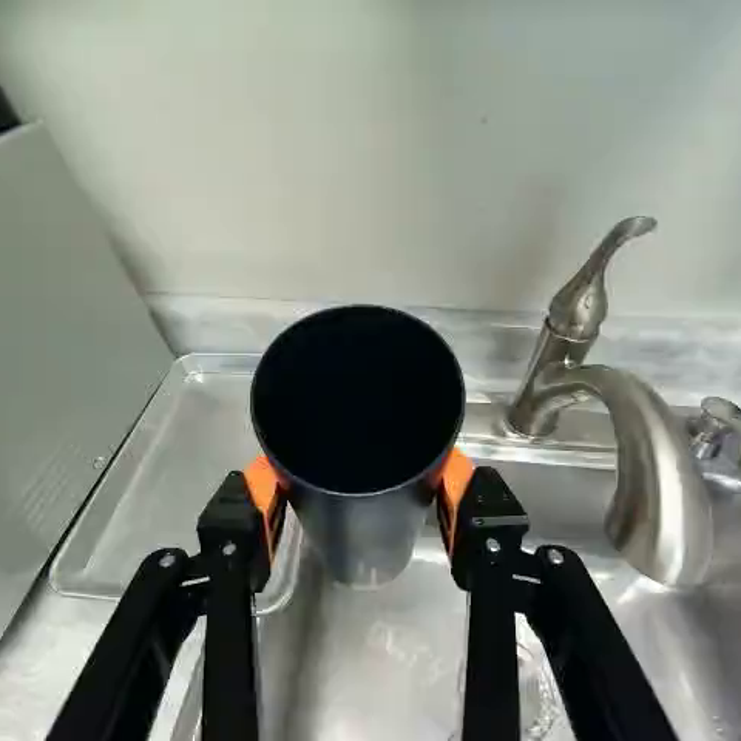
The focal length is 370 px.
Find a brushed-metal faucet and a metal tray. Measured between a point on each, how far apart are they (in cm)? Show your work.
Brushed-metal faucet: pixel (659, 521), depth ≈ 19.2 cm
Metal tray: pixel (190, 439), depth ≈ 47.1 cm
Offset across the image ≈ 37.2 cm
Depth offset = 47.1 - 19.2 = 27.9 cm
Total distance = √(offset across the image² + depth offset²) = √(37.2² + 27.9²) = 46.5 cm
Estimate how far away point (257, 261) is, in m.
0.466
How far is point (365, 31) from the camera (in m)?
0.293
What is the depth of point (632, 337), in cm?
44.4
